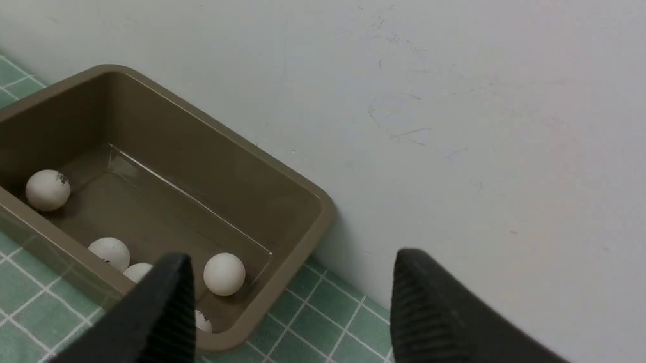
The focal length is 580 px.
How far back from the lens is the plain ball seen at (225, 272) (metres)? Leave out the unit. 0.557
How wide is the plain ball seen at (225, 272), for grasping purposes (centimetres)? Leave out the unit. 4.0
